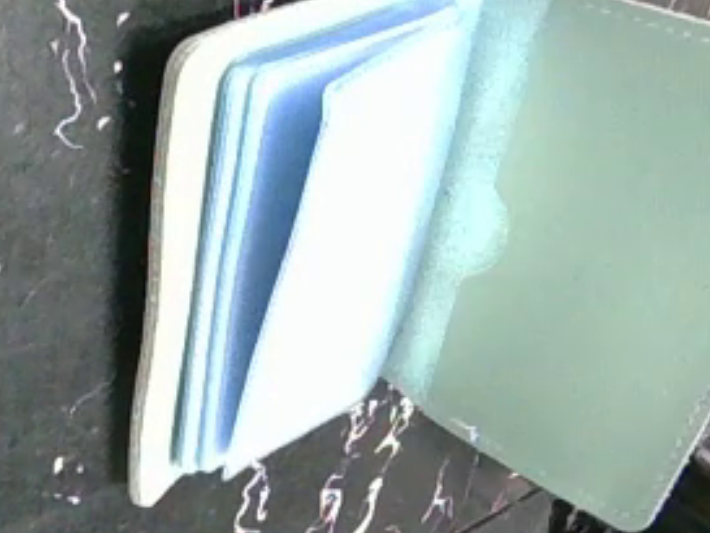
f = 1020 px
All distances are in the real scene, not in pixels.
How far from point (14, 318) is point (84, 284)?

Approximately 0.015 metres.

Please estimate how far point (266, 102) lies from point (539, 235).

Around 0.082 metres.

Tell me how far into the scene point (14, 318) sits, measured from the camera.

0.170 metres.

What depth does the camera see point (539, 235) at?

About 0.230 metres.

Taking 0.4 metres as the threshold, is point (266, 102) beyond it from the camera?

Nope.

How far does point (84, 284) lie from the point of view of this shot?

Depth: 0.180 metres.

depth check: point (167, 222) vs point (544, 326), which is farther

That's point (544, 326).

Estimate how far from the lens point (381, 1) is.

I'd estimate 0.194 metres.

